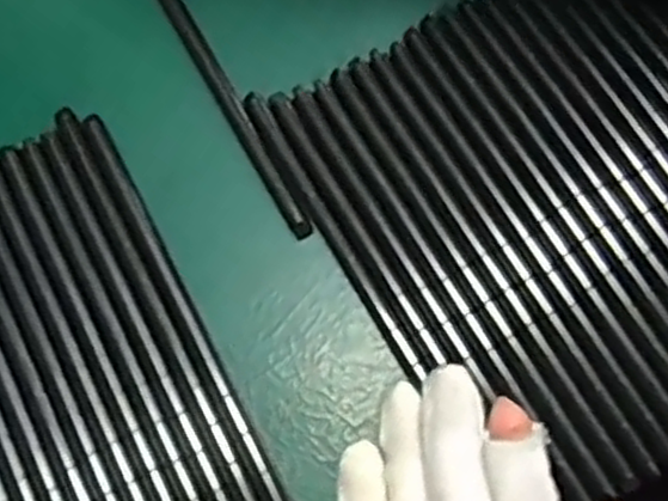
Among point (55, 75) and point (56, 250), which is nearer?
point (56, 250)

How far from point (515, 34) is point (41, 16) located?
0.26 metres

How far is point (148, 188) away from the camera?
1.589 feet

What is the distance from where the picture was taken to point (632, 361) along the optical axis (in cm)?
28.4

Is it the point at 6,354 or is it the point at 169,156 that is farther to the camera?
the point at 169,156

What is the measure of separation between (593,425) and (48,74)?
1.075 ft

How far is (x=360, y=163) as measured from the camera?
310 mm

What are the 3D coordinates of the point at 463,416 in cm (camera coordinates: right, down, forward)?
(4.0, 5.1, 27.2)

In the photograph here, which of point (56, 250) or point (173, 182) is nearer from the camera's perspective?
point (56, 250)

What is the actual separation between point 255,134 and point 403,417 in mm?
113

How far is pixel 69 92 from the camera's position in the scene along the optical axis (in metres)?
0.46

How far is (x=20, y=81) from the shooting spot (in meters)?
0.45

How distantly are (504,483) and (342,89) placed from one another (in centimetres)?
14.8

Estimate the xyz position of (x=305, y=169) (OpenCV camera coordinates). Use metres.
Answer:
(-0.010, -0.029, 0.313)

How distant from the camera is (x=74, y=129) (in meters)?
0.32

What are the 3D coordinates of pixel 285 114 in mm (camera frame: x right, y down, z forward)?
(-18, -50, 316)

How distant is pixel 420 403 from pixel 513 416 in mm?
31

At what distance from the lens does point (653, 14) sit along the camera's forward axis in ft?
1.02

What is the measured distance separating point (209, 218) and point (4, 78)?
127mm

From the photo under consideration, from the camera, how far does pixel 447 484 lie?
10.38 inches

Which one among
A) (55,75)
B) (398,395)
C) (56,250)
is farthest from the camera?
(55,75)

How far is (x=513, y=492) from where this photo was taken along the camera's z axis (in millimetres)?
256

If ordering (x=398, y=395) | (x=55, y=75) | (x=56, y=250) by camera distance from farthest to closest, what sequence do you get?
(x=55, y=75) → (x=56, y=250) → (x=398, y=395)
